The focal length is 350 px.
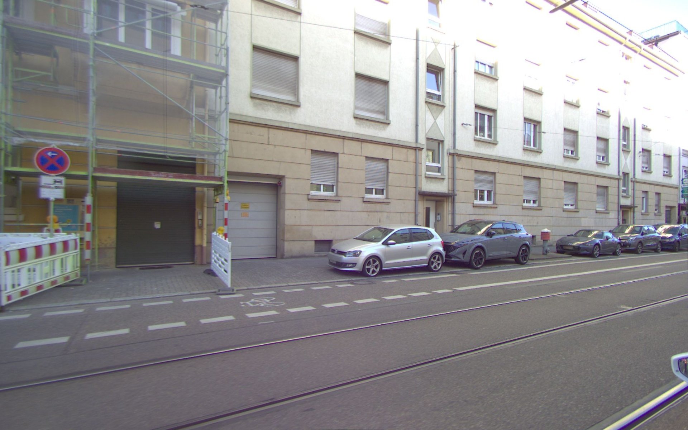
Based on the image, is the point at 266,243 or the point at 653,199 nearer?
the point at 266,243

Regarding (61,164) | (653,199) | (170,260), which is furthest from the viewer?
(653,199)

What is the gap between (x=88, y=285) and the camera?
7551 mm

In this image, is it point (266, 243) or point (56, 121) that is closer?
point (56, 121)

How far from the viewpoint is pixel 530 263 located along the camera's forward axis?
1295 cm

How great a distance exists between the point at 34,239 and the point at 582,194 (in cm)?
2745

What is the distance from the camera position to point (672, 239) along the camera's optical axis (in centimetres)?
2108

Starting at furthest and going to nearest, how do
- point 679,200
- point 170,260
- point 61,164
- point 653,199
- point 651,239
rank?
1. point 679,200
2. point 653,199
3. point 651,239
4. point 170,260
5. point 61,164

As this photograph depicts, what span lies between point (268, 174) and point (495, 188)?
1236cm

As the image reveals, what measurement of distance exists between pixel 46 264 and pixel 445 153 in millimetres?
15096

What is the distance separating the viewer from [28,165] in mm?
9082

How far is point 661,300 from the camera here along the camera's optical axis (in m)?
6.98

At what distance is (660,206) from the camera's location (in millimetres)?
30251

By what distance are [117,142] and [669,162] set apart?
41.2m

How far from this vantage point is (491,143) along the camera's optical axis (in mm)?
18657

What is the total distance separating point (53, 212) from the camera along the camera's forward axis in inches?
358

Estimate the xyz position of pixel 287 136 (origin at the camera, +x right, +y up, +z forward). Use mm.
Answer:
(-2111, 2805, 12690)

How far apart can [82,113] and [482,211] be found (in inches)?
663

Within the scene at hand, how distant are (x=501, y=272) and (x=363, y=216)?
5.75 m

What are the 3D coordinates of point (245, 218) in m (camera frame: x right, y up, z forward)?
(-3.61, -0.01, 12.63)

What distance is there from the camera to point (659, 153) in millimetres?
26409

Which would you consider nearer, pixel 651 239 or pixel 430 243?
pixel 430 243

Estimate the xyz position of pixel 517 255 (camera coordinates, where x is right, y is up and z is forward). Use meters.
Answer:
(6.56, -1.40, 13.55)
